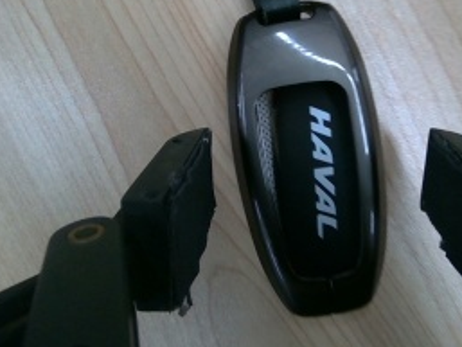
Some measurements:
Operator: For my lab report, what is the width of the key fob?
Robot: 3.9 centimetres
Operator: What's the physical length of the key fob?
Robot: 8.1 centimetres
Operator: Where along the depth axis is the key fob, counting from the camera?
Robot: 10.6 centimetres
